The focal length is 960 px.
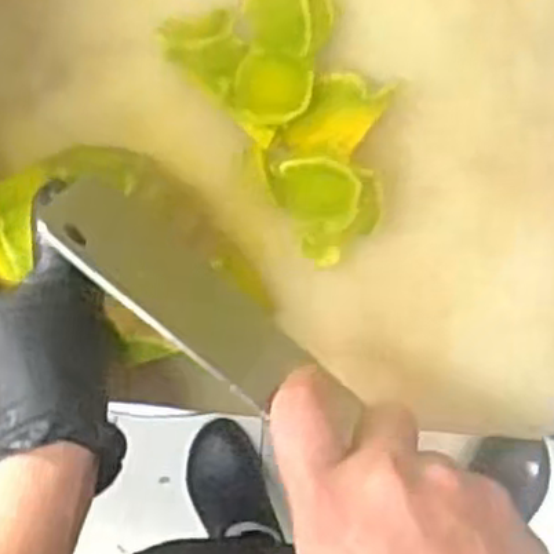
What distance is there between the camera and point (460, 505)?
1.179ft

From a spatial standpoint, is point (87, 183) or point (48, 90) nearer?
point (87, 183)

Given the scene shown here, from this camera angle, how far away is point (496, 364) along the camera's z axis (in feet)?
1.581

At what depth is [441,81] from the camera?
0.493 metres

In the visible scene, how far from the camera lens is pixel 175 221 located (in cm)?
47.5

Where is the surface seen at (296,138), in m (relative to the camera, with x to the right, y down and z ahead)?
(0.010, -0.067, 0.484)

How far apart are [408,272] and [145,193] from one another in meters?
0.139

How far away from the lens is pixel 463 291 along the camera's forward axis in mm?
489

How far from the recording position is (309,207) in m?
0.477

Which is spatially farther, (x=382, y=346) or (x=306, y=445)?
(x=382, y=346)

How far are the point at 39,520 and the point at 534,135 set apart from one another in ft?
0.966

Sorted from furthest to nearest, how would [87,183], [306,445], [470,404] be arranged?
1. [470,404]
2. [87,183]
3. [306,445]

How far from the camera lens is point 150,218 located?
0.465 metres

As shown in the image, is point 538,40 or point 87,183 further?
point 538,40

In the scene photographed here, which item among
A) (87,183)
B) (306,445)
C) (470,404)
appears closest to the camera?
(306,445)

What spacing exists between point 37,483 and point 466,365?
0.728ft

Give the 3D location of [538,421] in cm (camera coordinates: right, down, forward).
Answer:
(13.0, 7.2, 47.8)

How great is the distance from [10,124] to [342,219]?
0.173 meters

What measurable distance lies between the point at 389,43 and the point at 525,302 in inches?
5.74

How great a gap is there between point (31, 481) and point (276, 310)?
165mm

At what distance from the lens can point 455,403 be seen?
19.06 inches

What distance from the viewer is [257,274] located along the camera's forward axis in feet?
1.617

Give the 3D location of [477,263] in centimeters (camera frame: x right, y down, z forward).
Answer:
(10.0, -0.6, 48.9)
